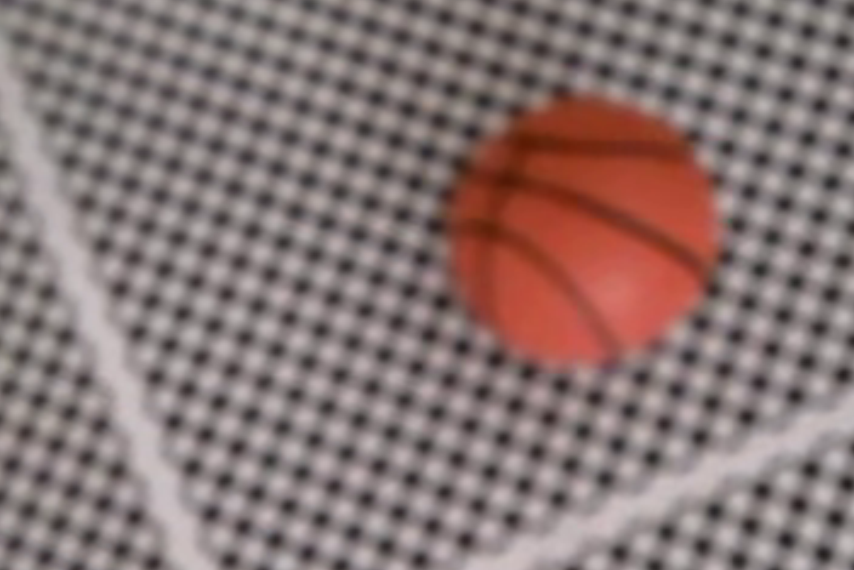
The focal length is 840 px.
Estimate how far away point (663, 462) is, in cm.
21.5
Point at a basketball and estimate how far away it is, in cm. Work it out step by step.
Pixel: (585, 229)
Endpoints: (466, 305), (695, 159)
Size in pixels = √((695 - 466)² + (305 - 159)²) = 272 px
Real size ≈ 5.5 cm
Distance = focal length · real size / size in pixels = 840 · 5.5 / 272 = 17.0 cm
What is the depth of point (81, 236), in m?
0.22
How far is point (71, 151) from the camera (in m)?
0.23
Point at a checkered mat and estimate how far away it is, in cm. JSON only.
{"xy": [13, 435], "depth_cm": 22.0}
